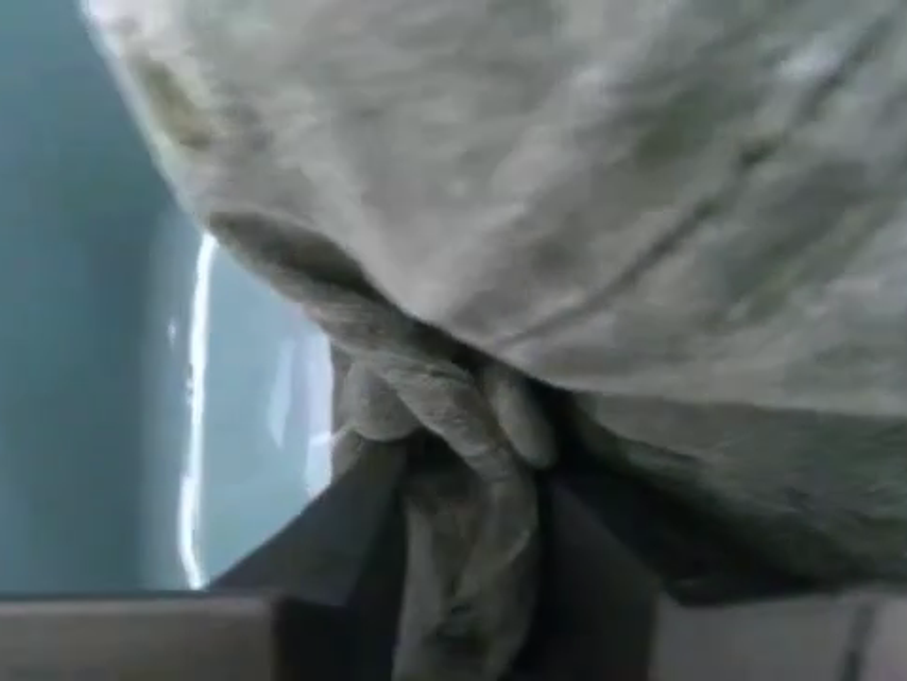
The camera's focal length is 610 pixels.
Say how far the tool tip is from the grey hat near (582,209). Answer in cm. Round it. 6 cm
